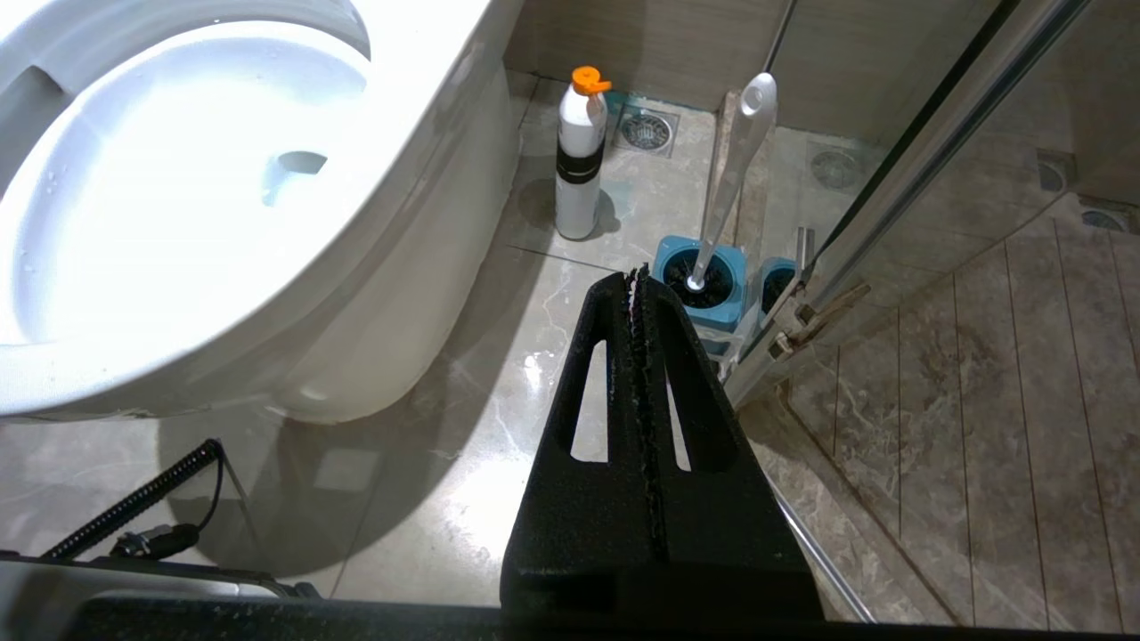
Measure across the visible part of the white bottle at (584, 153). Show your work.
Physical size ≈ 5.5 cm
Endpoints: (557, 150), (601, 155)
Size in the image = √((601 - 557)² + (155 - 150)²) = 44 px
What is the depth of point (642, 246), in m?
0.84
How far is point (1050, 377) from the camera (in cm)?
74.5
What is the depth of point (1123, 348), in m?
0.77
